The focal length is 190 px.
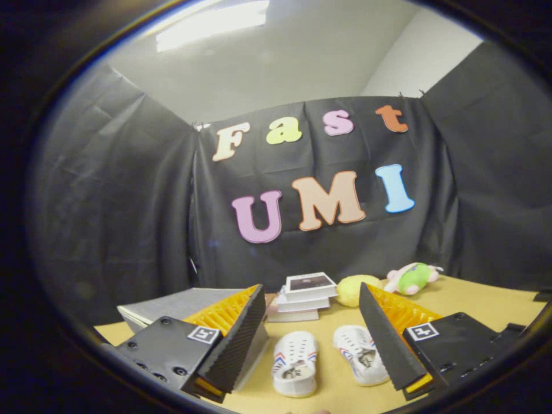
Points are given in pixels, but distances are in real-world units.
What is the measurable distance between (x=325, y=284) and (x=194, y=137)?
4.252 ft

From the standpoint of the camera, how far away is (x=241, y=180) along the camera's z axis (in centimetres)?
104.1

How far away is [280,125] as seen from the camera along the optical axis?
1057 millimetres

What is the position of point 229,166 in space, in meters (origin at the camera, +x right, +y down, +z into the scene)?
(-0.281, -0.272, 1.074)

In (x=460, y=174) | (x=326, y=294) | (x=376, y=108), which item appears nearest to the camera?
(x=326, y=294)

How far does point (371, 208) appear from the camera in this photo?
0.859 meters

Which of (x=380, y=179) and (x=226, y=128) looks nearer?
(x=380, y=179)

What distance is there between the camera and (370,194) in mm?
872

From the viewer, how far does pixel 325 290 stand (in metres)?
0.502

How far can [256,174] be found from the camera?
3.371 ft

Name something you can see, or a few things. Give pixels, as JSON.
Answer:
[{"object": "table", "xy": [477, 305]}, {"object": "closed storage box", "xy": [172, 307]}]

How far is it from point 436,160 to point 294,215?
900 millimetres

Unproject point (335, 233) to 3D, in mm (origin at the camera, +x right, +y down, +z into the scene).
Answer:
(291, 149, 889)

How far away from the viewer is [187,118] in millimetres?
1204

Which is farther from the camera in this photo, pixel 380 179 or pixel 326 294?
pixel 380 179

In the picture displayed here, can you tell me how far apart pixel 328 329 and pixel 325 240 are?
548mm

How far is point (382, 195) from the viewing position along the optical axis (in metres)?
0.850

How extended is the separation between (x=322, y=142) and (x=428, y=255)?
0.930 m
